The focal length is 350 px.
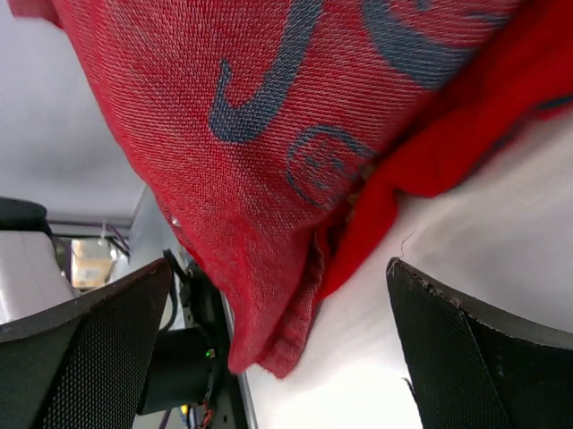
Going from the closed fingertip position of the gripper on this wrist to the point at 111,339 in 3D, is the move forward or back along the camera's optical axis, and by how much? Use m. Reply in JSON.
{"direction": "back", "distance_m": 0.051}

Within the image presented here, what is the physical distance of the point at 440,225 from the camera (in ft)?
0.49

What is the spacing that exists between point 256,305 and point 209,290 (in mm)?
140

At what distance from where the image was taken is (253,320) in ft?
0.64

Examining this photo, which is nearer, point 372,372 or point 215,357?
point 372,372

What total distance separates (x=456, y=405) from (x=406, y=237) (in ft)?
0.27

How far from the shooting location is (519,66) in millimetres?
109

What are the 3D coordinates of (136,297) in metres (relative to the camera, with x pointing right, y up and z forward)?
(-0.049, -0.026, 0.114)

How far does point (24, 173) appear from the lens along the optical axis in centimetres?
49.2

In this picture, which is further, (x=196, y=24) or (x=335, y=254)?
(x=335, y=254)

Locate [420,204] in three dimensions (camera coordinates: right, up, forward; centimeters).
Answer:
(6.0, 0.6, 15.8)

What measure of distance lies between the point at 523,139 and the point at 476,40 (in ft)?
0.13

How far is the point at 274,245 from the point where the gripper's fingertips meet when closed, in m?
0.02

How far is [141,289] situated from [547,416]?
0.366ft

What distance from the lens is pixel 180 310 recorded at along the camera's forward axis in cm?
37.9

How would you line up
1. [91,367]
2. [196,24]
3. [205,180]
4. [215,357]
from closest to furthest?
[91,367], [196,24], [205,180], [215,357]

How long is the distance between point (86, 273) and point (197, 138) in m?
0.70

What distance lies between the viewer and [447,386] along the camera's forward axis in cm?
9.5

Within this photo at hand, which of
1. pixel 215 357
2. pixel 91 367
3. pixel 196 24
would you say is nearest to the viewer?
pixel 91 367

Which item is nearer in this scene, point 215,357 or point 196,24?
point 196,24

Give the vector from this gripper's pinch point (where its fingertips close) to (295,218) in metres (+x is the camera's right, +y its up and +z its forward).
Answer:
(0.008, 0.020, 0.008)

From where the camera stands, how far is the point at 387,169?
0.15 metres

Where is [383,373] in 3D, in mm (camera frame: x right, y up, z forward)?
(47, -75, 168)

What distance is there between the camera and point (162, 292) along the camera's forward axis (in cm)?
13.8

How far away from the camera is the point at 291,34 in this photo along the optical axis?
114mm

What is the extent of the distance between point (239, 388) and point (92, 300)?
21.4cm

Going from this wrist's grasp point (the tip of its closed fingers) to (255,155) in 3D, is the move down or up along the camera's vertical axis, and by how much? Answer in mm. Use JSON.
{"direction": "up", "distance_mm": 45}
